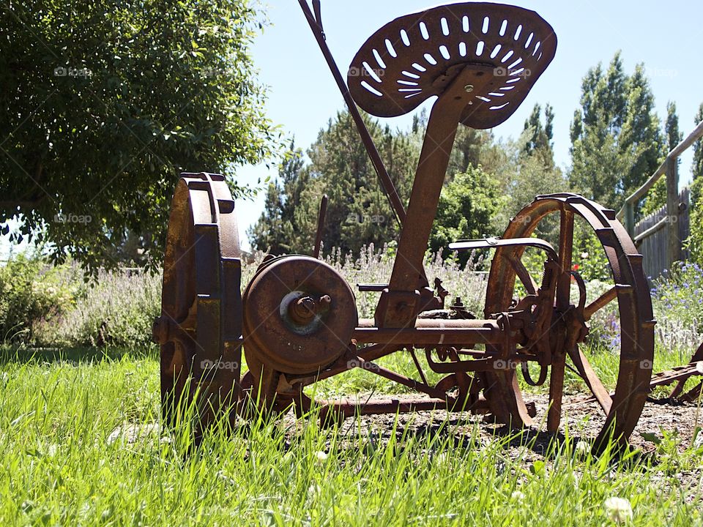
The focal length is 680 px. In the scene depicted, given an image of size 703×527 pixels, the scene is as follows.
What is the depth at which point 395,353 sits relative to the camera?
19.4ft

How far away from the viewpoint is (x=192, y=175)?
9.15ft

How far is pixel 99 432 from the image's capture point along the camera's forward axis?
2.31 metres

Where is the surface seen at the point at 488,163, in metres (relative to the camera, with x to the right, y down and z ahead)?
(6.66, -4.85, 33.03)

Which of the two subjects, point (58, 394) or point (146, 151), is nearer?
point (58, 394)

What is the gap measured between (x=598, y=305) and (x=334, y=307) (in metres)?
1.48

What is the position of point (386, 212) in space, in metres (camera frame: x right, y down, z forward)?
(1.36, -1.99, 26.64)

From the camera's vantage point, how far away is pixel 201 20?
24.6ft

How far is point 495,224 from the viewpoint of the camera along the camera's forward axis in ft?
94.2

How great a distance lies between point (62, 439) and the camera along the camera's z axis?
2.25m

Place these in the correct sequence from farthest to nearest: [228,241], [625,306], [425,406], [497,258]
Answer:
[497,258]
[425,406]
[625,306]
[228,241]

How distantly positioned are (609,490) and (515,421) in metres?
1.69

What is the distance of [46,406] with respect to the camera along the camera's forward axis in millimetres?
2477

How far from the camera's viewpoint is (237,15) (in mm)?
8156

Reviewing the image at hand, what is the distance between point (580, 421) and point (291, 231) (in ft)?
86.6

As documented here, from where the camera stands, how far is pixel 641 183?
33.4 metres

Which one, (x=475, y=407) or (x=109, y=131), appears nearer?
(x=475, y=407)

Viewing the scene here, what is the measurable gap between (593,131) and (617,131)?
4.95ft

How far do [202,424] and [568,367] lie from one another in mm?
2158

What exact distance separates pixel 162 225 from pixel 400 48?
5208 millimetres

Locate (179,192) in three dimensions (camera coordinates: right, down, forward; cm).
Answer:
(-74, -30, 294)

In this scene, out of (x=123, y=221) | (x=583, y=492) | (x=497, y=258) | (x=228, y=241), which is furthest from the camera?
(x=123, y=221)

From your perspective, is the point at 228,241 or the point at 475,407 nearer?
the point at 228,241
